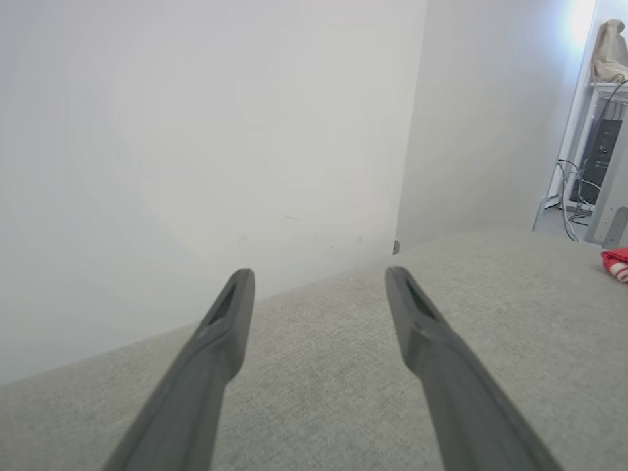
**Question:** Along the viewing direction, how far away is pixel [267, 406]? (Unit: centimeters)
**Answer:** 18.6 cm.

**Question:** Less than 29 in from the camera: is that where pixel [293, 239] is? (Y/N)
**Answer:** Y.

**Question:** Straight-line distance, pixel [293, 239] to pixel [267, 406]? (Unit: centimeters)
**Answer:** 34.9 cm.

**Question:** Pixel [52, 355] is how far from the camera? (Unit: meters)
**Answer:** 0.356 m.

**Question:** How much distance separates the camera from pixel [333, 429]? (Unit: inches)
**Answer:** 6.8 in.

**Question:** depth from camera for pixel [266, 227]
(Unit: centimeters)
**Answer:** 48.8 cm.

